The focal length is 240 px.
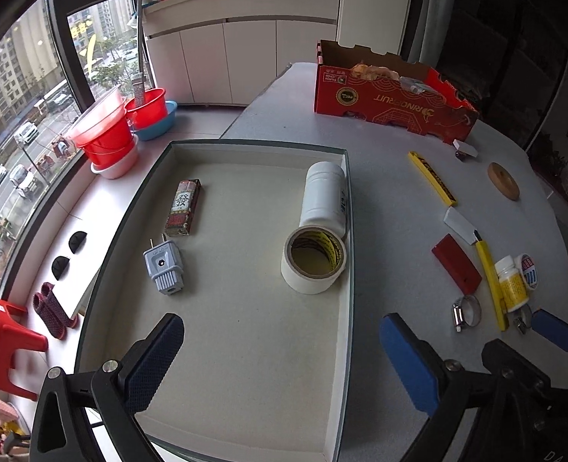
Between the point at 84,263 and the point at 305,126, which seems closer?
the point at 305,126

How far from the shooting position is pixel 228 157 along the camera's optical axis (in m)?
0.26

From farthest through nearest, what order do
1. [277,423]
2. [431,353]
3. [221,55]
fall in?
[221,55], [277,423], [431,353]

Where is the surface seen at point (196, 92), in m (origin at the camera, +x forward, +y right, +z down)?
(1.239, -0.553, -0.903)

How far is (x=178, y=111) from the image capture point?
1380 millimetres

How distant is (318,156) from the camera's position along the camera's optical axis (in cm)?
24.6

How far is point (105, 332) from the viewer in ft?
0.49

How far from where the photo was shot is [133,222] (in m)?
0.20

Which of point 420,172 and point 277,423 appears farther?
point 420,172

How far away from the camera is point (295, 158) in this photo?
0.829ft

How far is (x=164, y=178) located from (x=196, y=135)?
1.15m

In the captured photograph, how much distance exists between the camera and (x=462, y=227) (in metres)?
0.22

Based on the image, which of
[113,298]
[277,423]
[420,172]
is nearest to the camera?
[277,423]

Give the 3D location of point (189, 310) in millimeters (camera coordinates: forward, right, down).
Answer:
(173, -77, 64)

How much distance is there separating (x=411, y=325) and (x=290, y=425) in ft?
0.43

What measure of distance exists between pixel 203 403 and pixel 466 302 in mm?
263

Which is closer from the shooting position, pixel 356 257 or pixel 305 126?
pixel 356 257

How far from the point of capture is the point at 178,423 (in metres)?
0.12

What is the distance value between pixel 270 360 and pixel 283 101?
1.275 ft

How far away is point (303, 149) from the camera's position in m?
0.24

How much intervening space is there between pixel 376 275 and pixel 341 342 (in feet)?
0.24

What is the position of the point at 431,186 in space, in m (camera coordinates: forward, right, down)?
(0.267, 0.198, -0.063)

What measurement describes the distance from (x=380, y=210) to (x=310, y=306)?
13.3 cm
